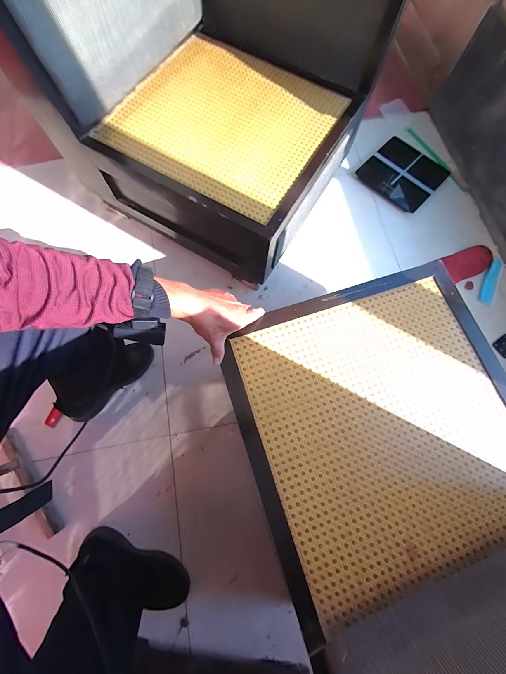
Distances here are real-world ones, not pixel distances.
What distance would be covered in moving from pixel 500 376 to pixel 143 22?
1.02 meters

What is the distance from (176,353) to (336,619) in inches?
24.92

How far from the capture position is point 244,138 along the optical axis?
63.0 cm

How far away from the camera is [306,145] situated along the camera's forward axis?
624 millimetres

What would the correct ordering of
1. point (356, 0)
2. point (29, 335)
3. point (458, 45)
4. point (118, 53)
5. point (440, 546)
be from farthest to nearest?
point (458, 45) > point (356, 0) > point (118, 53) > point (440, 546) > point (29, 335)

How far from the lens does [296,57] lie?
0.77m

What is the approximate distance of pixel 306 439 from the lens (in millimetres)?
451

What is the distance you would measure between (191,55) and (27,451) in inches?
44.03

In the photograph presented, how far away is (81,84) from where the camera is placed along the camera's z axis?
1.811 feet

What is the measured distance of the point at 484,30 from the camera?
80.0 cm

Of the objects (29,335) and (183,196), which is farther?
(183,196)

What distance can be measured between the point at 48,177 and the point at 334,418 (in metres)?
1.21

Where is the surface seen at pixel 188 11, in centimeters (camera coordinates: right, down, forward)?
(-15.3, -77.6, 62.9)

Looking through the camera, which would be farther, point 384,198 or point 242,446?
point 384,198

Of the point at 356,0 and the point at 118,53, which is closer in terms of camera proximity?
the point at 118,53

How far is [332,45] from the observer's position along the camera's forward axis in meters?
0.73

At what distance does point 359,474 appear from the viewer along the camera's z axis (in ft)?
1.44

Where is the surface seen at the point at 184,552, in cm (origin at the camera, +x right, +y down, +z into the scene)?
(-16.9, 53.5, 65.3)

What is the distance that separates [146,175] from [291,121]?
0.38 meters

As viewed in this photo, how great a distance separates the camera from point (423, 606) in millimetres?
343

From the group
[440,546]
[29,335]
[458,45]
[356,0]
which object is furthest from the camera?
[458,45]

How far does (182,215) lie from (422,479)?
2.493ft

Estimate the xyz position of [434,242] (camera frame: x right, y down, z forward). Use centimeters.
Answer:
(62.6, -32.4, 90.7)
